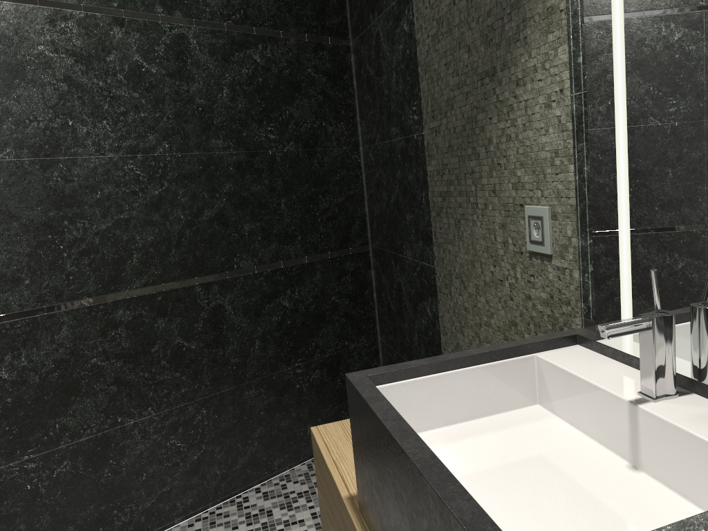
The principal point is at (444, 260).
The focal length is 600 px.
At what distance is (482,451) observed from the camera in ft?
4.08

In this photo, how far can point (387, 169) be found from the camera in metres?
2.97

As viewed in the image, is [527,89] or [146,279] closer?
[527,89]

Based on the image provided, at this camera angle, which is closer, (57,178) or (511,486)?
(511,486)

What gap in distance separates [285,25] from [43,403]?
1986mm

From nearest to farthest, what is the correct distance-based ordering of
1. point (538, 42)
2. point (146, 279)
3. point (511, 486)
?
1. point (511, 486)
2. point (538, 42)
3. point (146, 279)

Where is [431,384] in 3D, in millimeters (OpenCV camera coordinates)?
(-29, 274, 1347)

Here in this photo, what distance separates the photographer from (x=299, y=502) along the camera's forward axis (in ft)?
9.18

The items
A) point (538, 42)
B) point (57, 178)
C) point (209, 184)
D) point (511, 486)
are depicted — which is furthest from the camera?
point (209, 184)

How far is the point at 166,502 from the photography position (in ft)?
8.69

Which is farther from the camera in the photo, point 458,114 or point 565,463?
point 458,114

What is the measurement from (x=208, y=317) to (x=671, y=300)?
2208 millimetres

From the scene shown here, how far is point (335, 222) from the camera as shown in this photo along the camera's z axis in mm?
3275

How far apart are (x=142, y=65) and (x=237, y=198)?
2.21 ft

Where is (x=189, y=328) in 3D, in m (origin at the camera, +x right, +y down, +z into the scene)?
(-1.14, 0.30, 2.69)

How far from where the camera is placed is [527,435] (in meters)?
1.30

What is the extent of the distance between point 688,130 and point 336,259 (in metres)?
2.45

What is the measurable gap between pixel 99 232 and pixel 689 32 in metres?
2.27

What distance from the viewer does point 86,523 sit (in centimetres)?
241

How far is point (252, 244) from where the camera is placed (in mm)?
2906

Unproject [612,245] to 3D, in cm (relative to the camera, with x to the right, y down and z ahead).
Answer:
(37, -3, 131)

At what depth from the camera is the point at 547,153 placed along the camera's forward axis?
1591 mm

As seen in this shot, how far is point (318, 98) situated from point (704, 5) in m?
2.45
